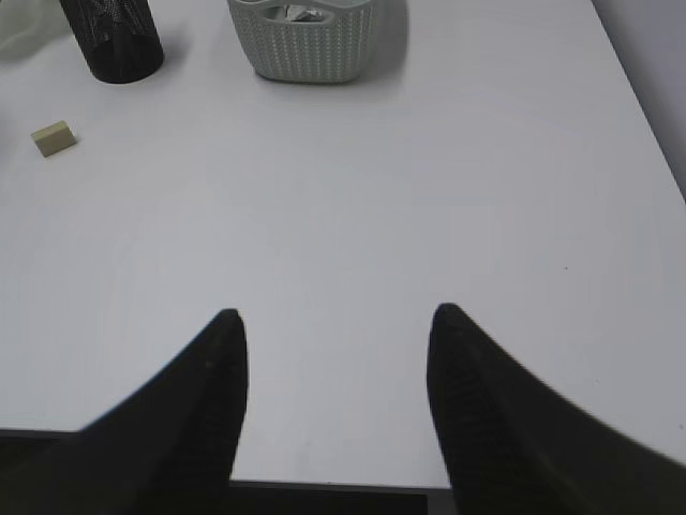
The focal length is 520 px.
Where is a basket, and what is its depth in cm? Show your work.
Position in the image: (329, 50)
Edge pixels: (240, 41), (375, 41)
Size in the image = 375 - 240 = 135 px
True size: about 12.9 cm
Depth = focal length * true size / size in the image = 520 * 12.9 / 135 = 49.7 cm
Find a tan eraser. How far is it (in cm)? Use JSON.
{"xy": [54, 138], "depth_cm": 47.0}
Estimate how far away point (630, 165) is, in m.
0.449
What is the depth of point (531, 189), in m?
0.435
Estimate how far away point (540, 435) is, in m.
0.071
